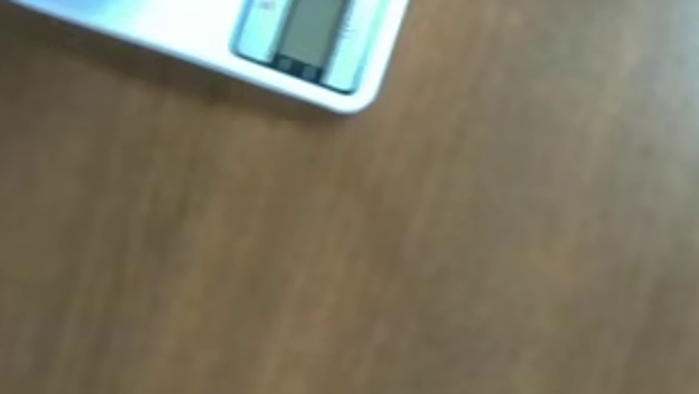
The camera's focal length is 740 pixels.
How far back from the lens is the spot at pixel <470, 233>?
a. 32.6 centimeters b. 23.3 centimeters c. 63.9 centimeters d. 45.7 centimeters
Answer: a. 32.6 centimeters
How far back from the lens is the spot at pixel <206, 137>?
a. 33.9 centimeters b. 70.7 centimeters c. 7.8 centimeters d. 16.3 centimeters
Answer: a. 33.9 centimeters
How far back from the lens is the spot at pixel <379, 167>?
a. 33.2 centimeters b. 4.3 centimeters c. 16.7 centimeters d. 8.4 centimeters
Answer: a. 33.2 centimeters
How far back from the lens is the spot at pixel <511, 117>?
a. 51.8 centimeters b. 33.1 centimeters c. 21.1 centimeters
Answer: b. 33.1 centimeters
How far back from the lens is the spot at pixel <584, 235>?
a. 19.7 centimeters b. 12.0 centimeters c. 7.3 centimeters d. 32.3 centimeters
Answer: d. 32.3 centimeters
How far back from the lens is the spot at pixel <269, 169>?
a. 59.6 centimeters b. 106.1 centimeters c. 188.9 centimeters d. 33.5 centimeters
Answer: d. 33.5 centimeters
